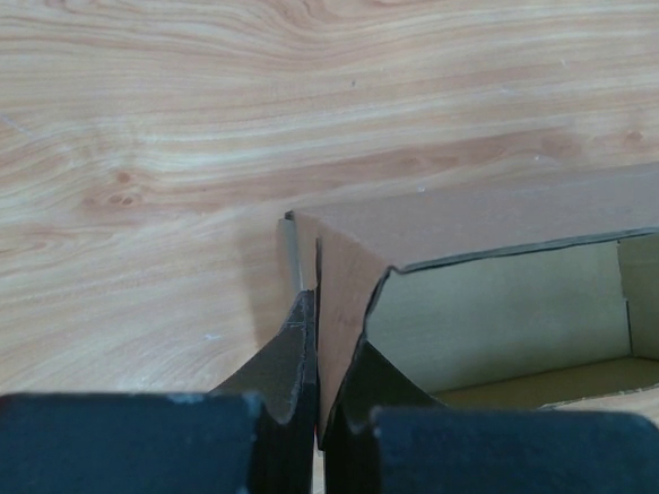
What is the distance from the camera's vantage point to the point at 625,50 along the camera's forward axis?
28.2 cm

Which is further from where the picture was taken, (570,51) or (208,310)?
(570,51)

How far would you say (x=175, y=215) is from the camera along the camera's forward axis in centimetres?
22.9

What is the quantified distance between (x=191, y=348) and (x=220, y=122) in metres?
0.11

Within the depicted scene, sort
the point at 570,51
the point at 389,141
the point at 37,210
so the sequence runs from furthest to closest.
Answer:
the point at 570,51, the point at 389,141, the point at 37,210

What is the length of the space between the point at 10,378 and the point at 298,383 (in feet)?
0.62

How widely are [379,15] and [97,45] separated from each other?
5.61 inches

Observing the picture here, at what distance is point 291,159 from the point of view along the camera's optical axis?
0.24 m

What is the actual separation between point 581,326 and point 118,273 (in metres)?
0.23

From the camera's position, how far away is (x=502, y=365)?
24.2 cm

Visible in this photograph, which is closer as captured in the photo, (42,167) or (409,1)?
(42,167)

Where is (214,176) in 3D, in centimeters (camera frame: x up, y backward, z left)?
(3.4, -23.4, 5.6)

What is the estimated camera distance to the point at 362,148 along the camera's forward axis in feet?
0.81

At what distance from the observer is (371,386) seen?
8.0cm

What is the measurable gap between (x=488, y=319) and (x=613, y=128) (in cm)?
13.4

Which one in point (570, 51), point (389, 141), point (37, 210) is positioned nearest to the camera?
point (37, 210)

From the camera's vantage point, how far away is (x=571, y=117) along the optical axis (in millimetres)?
271

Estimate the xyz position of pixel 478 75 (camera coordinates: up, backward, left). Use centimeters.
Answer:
(9.3, -26.4, -8.0)

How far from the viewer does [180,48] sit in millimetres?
239

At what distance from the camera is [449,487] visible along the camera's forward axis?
3.0 cm

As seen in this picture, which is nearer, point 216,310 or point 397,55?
point 216,310

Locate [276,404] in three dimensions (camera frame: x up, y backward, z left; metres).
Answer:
(-0.023, -0.072, 0.008)

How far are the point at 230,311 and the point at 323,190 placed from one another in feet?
0.24
